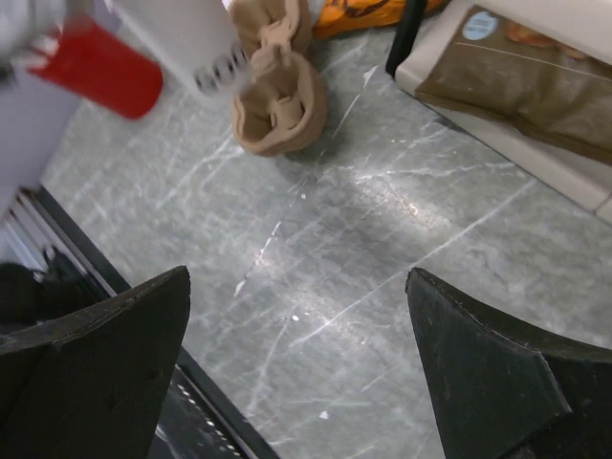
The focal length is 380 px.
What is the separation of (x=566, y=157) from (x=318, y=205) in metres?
0.245

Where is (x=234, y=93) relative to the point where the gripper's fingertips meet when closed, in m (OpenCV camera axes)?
(-0.066, -0.141, 0.194)

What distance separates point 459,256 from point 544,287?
76 mm

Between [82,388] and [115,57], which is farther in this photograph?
[115,57]

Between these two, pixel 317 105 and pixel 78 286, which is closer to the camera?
pixel 317 105

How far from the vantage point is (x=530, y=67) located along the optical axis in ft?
0.993

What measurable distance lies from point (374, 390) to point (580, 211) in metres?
0.255

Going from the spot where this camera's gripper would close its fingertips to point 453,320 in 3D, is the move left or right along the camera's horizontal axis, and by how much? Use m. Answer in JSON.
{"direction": "right", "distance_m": 0.043}

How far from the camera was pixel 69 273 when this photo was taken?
612 mm

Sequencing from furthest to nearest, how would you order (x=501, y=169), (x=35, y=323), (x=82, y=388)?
(x=35, y=323), (x=501, y=169), (x=82, y=388)

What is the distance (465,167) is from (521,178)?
0.052 m

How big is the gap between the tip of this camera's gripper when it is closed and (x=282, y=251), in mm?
305

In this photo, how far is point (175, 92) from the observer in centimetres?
58.1

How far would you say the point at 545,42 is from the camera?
29.7 centimetres

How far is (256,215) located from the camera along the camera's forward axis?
0.477 m

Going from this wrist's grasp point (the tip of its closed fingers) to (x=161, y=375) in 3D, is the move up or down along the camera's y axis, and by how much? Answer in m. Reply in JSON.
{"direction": "down", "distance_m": 0.029}

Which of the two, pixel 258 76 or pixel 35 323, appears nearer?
pixel 258 76

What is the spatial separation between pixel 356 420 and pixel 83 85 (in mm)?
548

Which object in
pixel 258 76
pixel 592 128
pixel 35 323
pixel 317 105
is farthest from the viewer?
pixel 35 323

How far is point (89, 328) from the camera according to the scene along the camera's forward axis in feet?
0.275

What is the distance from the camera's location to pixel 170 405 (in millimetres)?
487

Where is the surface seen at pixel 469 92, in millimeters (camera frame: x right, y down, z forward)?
(138, -120, 332)

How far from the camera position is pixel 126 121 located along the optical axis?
622mm

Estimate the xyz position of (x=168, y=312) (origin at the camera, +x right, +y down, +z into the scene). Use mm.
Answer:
(-48, 28, 125)

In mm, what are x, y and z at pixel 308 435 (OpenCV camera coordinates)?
(-5, 225, 403)

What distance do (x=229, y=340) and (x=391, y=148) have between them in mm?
301

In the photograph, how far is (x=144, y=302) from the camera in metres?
0.108
